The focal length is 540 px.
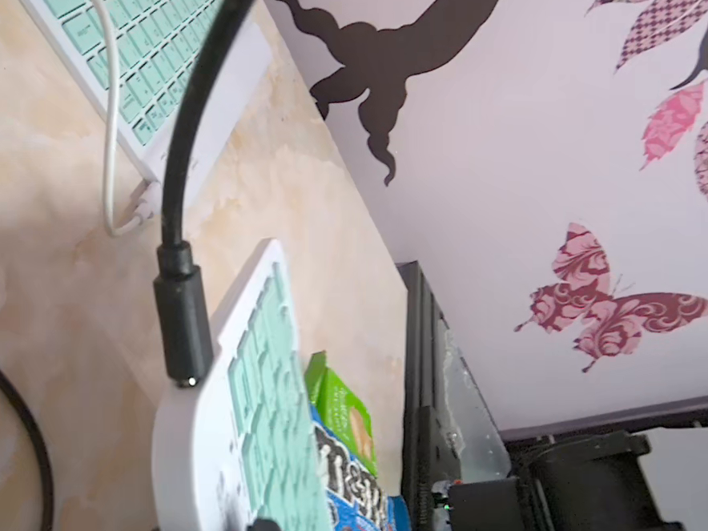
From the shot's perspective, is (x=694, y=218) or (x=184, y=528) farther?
(x=694, y=218)

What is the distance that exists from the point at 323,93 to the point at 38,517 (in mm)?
544

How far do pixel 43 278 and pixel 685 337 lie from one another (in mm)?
722

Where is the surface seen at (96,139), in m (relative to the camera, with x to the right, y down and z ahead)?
(-0.112, -0.052, 0.214)

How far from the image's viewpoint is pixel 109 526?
162 millimetres

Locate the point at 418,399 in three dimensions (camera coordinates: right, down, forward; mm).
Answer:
(52, 117, 542)

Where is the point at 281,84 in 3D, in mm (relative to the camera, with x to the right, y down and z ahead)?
(-66, -149, 468)

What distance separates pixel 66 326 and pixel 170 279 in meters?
0.113

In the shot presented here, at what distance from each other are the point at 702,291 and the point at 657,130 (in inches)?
7.23

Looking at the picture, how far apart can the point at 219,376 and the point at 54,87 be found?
16.8cm

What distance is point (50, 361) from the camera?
0.519 ft

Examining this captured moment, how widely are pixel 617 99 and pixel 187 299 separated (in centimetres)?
60.2

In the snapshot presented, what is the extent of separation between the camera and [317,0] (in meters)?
0.573

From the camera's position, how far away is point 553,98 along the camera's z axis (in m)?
0.604

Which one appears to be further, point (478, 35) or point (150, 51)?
point (478, 35)

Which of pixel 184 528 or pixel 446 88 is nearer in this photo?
pixel 184 528

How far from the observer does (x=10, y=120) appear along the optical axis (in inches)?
6.70

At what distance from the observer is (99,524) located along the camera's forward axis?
159 millimetres

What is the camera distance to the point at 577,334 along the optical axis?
73.6 cm

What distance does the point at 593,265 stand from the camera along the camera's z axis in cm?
69.0

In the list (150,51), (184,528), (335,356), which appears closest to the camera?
(184,528)

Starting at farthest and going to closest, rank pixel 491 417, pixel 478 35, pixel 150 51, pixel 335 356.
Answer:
pixel 491 417 → pixel 478 35 → pixel 335 356 → pixel 150 51

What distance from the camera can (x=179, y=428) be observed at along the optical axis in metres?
0.078
